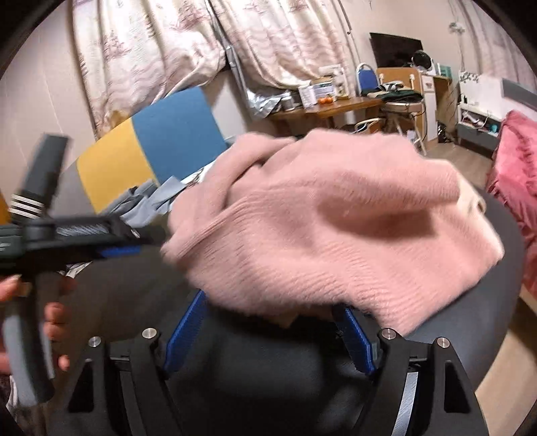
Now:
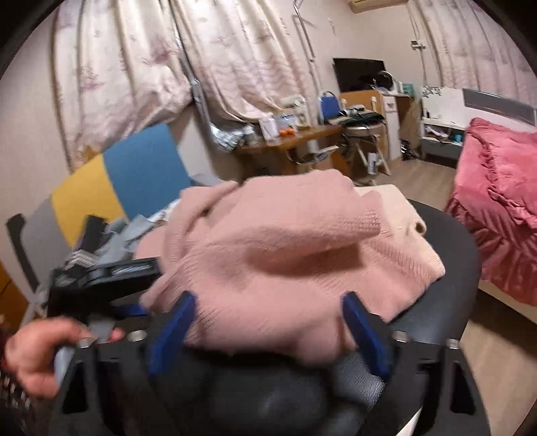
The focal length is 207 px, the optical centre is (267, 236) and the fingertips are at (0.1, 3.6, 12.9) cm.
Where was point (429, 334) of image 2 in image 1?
[484, 320]
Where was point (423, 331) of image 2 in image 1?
[480, 316]
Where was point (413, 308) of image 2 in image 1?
[474, 288]
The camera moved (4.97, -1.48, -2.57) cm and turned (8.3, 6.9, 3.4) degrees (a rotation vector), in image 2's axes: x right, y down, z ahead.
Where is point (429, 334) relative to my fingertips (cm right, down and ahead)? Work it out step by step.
In image 1: (484, 320)
Lens distortion: too large to triangulate
Depth: about 14.0 cm
Right of the camera: about 16.0 cm
Down from the camera: about 9.7 cm
Offset = (right, down, depth) - fingertips = (16.0, 9.7, 14.0) - (0.1, 3.6, 12.9) = (15.9, 6.1, 1.1) cm
Would closing now pinch that exact spot? no
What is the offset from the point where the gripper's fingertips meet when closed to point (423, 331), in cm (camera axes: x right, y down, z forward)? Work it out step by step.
In image 1: (480, 316)
Lens distortion: too large to triangulate
Depth: about 14.5 cm
Right of the camera: about 15.5 cm
Down from the camera: about 9.5 cm
Offset = (right, down, depth) - fingertips = (15.5, 9.5, 14.5) - (0.1, 3.6, 12.9) = (15.4, 5.9, 1.6) cm
Would closing now pinch that exact spot? no
